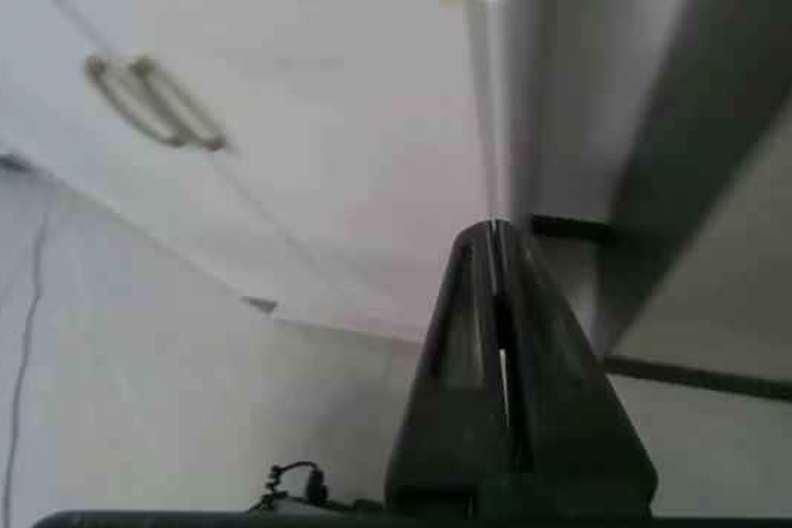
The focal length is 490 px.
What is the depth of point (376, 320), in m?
0.997
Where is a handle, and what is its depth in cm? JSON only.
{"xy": [145, 68], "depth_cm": 33.7}
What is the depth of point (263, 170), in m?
0.452
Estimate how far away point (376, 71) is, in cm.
30.8
